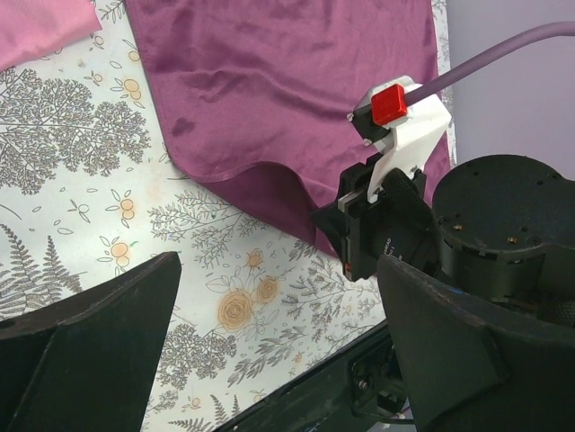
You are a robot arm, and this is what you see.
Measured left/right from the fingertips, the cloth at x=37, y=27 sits 6.4 in to the left.
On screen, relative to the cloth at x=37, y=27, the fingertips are lower.
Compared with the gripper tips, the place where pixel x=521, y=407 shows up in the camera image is lower.
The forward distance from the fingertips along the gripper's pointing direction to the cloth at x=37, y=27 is 6.5 in.
